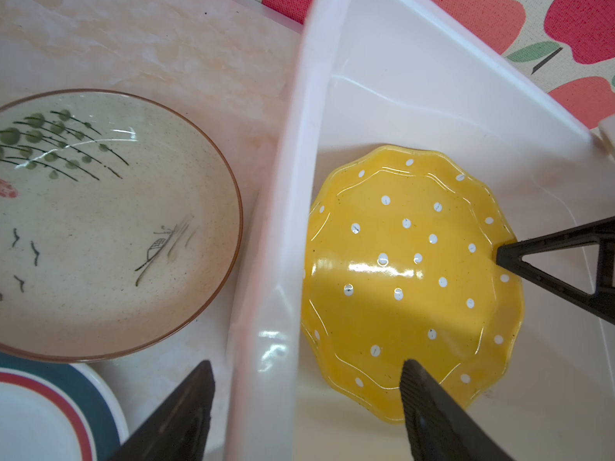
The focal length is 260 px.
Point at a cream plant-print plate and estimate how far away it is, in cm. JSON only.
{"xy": [93, 203], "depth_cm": 19.7}
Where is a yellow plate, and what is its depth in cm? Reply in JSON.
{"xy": [408, 292], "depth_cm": 19.1}
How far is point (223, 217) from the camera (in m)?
0.22
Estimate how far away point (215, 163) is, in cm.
22.1
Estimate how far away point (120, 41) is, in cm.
24.0
